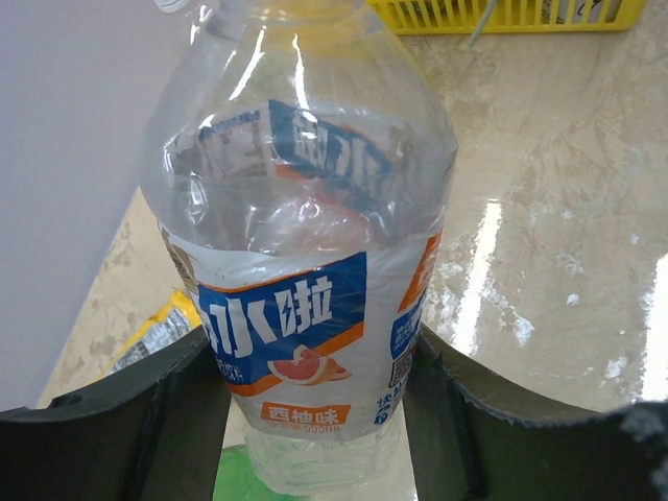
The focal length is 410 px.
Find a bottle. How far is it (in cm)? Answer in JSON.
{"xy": [272, 232], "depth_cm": 7.6}
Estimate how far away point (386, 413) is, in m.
0.12
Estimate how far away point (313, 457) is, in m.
0.13
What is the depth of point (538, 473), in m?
0.05
